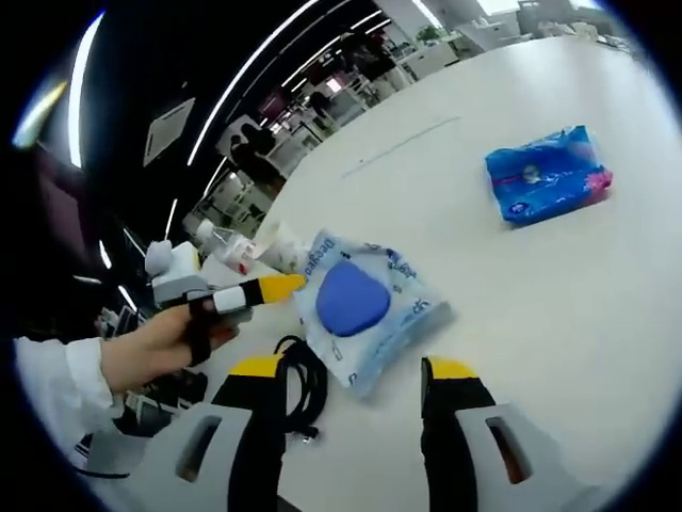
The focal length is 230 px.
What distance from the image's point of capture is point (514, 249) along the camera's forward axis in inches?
5.77

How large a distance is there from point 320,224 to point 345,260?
16.7cm

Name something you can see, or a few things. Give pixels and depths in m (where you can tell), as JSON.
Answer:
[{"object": "coiled black cable", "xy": [304, 384]}, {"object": "tissue pack", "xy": [546, 176]}, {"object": "packet", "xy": [368, 304], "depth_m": 0.210}]

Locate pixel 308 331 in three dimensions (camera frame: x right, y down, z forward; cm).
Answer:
(-4.9, 8.1, 24.5)

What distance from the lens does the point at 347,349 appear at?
196 millimetres

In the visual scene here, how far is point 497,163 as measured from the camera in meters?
0.157

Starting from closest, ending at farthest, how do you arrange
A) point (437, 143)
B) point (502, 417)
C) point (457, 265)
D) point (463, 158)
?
point (502, 417)
point (457, 265)
point (463, 158)
point (437, 143)

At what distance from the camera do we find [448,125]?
324 mm

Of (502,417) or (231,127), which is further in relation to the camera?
(231,127)

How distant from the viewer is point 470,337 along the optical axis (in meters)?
0.138

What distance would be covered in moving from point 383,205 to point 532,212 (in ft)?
0.674

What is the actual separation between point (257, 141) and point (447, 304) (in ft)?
11.087

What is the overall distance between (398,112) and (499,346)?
661 millimetres

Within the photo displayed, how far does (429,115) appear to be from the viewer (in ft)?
1.305

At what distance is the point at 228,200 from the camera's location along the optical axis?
483.6 centimetres

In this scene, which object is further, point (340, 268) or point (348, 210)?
point (348, 210)

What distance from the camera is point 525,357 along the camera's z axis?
10.1cm

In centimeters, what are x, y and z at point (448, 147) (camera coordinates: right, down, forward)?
(14.6, -17.0, 28.6)
